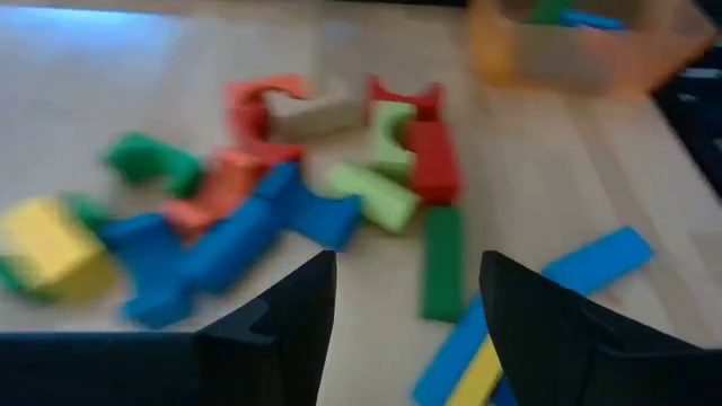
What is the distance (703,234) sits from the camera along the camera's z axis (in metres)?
0.27

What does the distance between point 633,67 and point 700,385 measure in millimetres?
373

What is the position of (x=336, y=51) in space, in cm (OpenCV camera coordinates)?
(-2.7, -15.3, 35.9)

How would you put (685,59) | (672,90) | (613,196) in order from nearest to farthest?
(613,196) → (685,59) → (672,90)

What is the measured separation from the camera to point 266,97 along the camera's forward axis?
0.919 ft

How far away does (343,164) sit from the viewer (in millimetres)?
249

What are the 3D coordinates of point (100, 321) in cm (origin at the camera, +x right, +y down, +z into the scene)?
(-15.2, 6.7, 20.8)

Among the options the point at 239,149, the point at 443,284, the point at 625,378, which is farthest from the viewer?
the point at 239,149

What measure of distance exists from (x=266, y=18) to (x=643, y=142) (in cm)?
38.2

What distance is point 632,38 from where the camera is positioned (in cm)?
29.6

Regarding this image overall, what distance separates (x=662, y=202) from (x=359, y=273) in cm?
24.7

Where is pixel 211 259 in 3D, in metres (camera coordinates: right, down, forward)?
(-0.086, 0.030, 0.206)

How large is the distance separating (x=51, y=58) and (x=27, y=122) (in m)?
0.08

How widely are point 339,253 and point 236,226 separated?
6.7 cm

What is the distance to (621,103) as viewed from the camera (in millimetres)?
345

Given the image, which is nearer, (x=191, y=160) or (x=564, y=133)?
(x=191, y=160)

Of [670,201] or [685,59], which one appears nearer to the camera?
[670,201]

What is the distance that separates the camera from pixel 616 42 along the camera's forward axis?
0.30 metres

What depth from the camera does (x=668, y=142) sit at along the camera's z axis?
320mm

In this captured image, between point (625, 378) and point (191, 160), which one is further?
point (191, 160)

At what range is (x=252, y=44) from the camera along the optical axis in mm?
357

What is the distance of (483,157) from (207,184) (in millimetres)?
211

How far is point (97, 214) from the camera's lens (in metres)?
0.21
